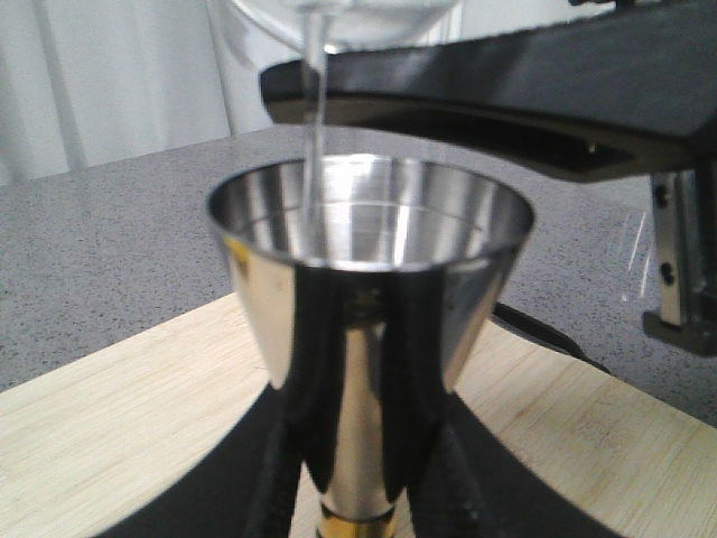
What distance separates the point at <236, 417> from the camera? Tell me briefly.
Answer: Approximately 256mm.
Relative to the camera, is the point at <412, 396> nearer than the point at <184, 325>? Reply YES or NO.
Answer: YES
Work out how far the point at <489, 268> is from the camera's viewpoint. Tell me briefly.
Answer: Depth: 65mm.
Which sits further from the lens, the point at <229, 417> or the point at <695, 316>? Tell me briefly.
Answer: Farther: the point at <229, 417>
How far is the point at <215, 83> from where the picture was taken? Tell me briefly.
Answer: Somewhere near 649mm.
